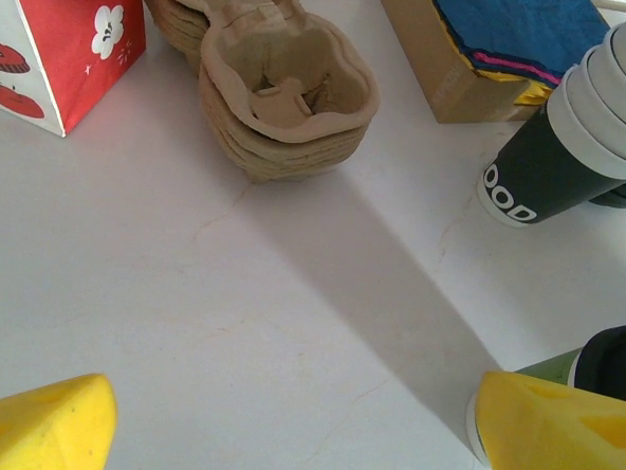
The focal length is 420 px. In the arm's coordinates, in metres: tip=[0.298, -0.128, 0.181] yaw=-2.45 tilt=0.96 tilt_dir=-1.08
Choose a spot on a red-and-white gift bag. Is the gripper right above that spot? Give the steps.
Red-and-white gift bag: pixel (39, 52)
Where the gripper would land: (219, 433)
Offset right in the picture ≈ -0.120 m
Offset up in the picture ≈ 0.186 m
Picture right, in the arm's axes = (cos(yaw), sin(yaw)) = (cos(-2.45), sin(-2.45)) = (-0.770, -0.638)
Picture up, in the arm's axes = (-sin(yaw), cos(yaw)) = (0.638, -0.770)
Move = offset right · picture right + offset up · picture up = -0.120 · (-0.770, -0.638) + 0.186 · (0.638, -0.770) = (0.211, -0.067) m
Goal = tip + move = (0.298, -0.128) + (0.211, -0.067) = (0.509, -0.195) m
Length of the move = √(0.211² + (-0.067)²) = 0.221 m
Lined up (within 0.02 m)? 0.221 ≥ 0.02, so no
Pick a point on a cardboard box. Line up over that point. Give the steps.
Cardboard box: pixel (460, 96)
Where the gripper would land: (219, 433)
Offset right in the picture ≈ 0.185 m
Offset up in the picture ≈ 0.263 m
Picture right, in the arm's axes = (cos(yaw), sin(yaw)) = (cos(-2.45), sin(-2.45)) = (-0.770, -0.638)
Picture up, in the arm's axes = (-sin(yaw), cos(yaw)) = (0.638, -0.770)
Move = offset right · picture right + offset up · picture up = 0.185 · (-0.770, -0.638) + 0.263 · (0.638, -0.770) = (0.025, -0.321) m
Goal = tip + move = (0.298, -0.128) + (0.025, -0.321) = (0.323, -0.449) m
Length of the move = √(0.025² + (-0.321)²) = 0.322 m
Lined up to begin with (within 0.02 m)? 0.322 ≥ 0.02, so no
